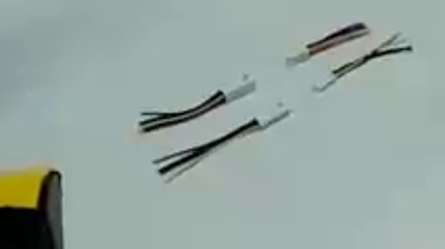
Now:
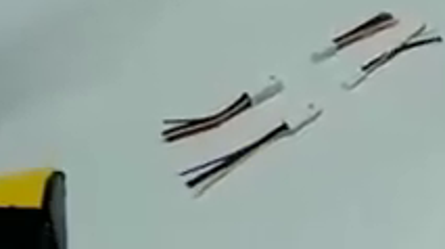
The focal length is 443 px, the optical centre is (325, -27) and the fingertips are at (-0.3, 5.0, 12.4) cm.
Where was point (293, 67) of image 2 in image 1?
[267, 69]
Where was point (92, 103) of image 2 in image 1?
[76, 97]
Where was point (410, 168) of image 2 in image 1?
[374, 166]
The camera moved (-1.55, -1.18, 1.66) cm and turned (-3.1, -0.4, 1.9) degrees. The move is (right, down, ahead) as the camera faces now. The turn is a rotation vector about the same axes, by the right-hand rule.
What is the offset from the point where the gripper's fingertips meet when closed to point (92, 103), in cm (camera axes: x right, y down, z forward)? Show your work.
In image 1: (76, 97)
Lens distortion: too large to triangulate
Estimated depth ≈ 29.7 cm
Right of the camera ≈ -17.9 cm
Down from the camera ≈ 10.0 cm
From the fingertips = (right, down, depth) - fingertips = (-17.9, 10.0, 29.7) - (-0.3, 5.0, 12.4) = (-17.6, 5.0, 17.3) cm
Between the fingers? no
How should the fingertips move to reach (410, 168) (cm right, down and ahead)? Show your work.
In image 1: (374, 166)
Lens distortion: large, but it has little effect on this depth
With the camera's turn undone = (374, 166) rotated by (3.1, 0.4, -1.9) degrees = (382, 137)
Shift in y = 137 - 168 = -31 px
Pixels from centre = 137 - (-27) = 164 px
Depth = (focal length * move down - pixels from centre * move ahead) / shift = (443 * (-1.18) - 164 * 1.66) / (-31) = (-522.74 - 272.24) / (-31) = -794.98 / (-31) = 25.6 cm
Right of the camera ≈ 5.4 cm
Down from the camera ≈ 12.2 cm
From the fingertips = (right, down, depth) - fingertips = (5.4, 12.2, 25.6) - (-0.3, 5.0, 12.4) = (5.7, 7.2, 13.2) cm
Between the fingers? no
